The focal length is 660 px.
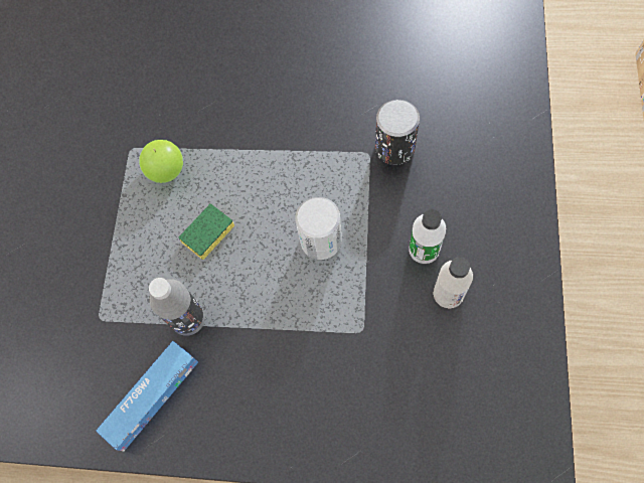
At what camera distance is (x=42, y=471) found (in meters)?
1.841

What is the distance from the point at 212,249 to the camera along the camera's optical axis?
1.179 metres

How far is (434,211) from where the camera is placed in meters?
1.039

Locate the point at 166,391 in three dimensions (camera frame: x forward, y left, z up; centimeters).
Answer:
(106.3, 25.3, -24.5)

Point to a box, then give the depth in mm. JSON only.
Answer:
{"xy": [147, 396], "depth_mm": 1054}

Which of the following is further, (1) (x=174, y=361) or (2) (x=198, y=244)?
(2) (x=198, y=244)

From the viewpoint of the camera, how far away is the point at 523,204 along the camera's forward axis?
1183 millimetres

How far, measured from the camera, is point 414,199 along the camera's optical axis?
1198 mm

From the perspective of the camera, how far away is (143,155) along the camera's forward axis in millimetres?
1187

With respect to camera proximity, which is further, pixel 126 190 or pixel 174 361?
pixel 126 190

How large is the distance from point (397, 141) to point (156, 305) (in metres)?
0.492

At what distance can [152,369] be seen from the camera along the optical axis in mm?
1070

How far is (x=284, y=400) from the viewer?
107.8cm

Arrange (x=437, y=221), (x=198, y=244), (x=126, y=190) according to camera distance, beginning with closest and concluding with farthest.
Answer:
(x=437, y=221) → (x=198, y=244) → (x=126, y=190)

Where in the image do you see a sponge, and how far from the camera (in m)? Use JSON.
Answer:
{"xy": [206, 231], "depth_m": 1.169}

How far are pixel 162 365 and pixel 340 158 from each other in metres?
0.496

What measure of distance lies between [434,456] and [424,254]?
324mm

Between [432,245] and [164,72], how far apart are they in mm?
665

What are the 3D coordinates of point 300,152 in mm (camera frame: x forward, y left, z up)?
(1247, 41, 169)

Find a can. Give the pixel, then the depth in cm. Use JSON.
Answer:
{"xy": [319, 227], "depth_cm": 106.8}
